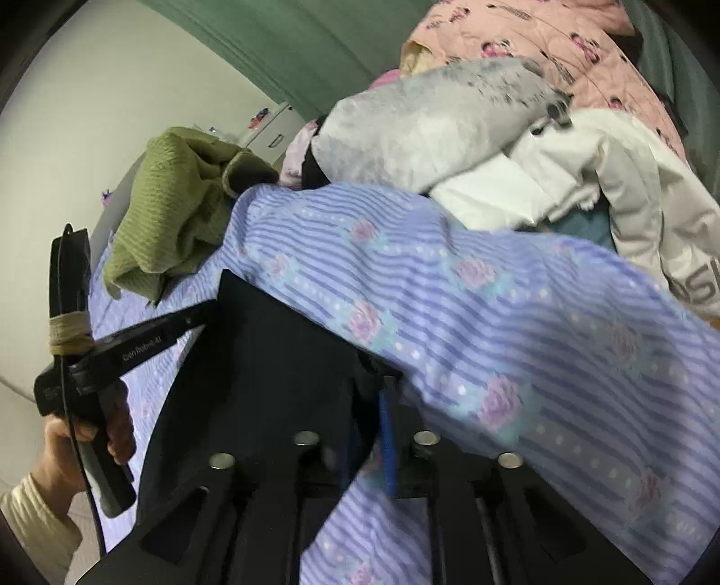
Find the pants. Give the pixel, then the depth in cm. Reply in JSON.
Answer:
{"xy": [269, 360], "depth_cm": 15.3}

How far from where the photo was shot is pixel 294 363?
0.467ft

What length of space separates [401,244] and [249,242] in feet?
0.520

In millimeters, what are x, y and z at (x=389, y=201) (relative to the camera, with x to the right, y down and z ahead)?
(19, -78, 191)

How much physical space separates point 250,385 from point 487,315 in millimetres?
134

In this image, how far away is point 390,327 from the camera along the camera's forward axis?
128 millimetres

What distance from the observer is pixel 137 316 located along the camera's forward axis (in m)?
0.562

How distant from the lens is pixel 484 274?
0.398 feet

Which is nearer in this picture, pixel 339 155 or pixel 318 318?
pixel 318 318

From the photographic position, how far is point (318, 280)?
16.6 centimetres

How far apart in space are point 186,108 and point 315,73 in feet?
2.842

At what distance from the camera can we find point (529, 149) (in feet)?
0.523

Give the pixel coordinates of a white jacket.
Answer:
[630, 189]

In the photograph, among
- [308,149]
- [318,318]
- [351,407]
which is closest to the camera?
[351,407]

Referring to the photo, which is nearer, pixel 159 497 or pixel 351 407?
pixel 351 407

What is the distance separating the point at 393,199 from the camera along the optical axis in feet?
0.636

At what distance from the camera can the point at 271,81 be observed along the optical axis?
3.444 ft

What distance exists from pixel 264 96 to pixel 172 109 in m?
0.607

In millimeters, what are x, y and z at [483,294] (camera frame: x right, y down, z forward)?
(53, -7, 115)
